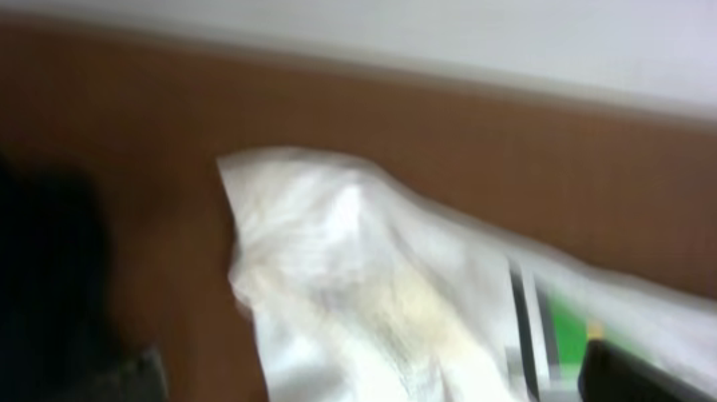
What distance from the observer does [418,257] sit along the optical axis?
320 mm

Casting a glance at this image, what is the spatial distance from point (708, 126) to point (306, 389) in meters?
0.427

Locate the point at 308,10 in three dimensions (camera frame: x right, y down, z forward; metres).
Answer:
(-0.040, -0.153, 0.353)

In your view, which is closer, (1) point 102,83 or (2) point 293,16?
(2) point 293,16

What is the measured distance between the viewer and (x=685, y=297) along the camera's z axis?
310mm

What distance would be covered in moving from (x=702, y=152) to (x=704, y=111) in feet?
0.121

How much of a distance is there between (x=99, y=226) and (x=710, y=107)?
510 millimetres

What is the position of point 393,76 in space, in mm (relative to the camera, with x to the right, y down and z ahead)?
(33, -116, 408)

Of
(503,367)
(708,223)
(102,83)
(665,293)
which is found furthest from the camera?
(102,83)

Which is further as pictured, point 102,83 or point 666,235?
point 102,83

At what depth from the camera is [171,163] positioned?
35.4 centimetres

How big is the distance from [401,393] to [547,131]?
259 mm

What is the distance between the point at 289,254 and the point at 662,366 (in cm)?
27.2

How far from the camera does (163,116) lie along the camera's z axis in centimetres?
37.7

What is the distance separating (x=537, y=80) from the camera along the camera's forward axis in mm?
375

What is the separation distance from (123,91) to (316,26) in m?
0.180

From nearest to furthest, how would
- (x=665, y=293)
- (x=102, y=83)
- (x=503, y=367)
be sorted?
1. (x=503, y=367)
2. (x=665, y=293)
3. (x=102, y=83)

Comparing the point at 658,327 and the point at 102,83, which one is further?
the point at 102,83

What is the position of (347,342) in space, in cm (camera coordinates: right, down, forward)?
(-0.8, 9.4, 28.7)

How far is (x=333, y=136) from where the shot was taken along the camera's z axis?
0.373 metres

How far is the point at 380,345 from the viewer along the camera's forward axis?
287 mm

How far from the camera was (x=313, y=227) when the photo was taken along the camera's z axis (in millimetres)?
330

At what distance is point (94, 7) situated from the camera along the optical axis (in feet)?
1.301
